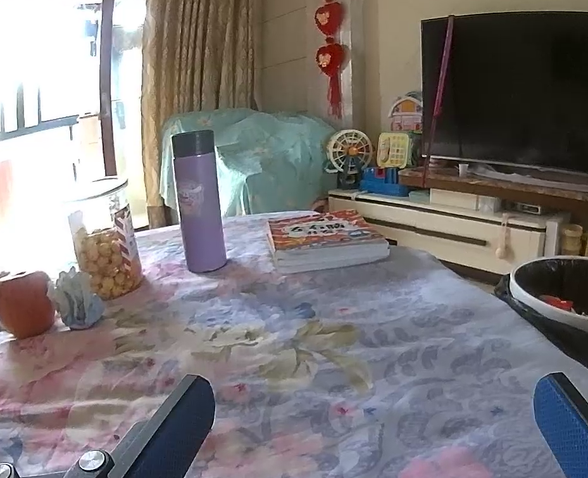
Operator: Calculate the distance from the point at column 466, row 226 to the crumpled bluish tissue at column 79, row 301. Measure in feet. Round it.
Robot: 5
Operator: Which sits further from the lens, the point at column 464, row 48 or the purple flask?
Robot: point at column 464, row 48
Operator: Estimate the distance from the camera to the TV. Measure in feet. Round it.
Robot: 4
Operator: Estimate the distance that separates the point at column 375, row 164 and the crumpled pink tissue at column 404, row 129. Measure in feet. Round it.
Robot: not found
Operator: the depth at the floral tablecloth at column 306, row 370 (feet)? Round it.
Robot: 1
